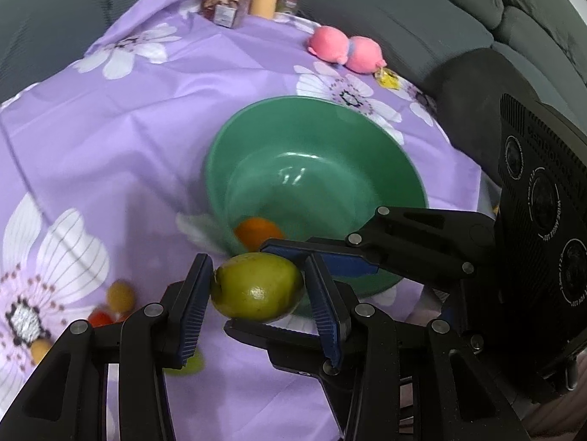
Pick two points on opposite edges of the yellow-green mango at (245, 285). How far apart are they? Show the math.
True size ≈ 3.9 cm
Edge pixels: (213, 281), (302, 292)
Apparent size = √((302 − 213)² + (292 − 281)²) = 90 px
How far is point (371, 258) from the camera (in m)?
0.117
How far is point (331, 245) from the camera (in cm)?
12.6
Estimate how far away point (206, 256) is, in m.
0.111
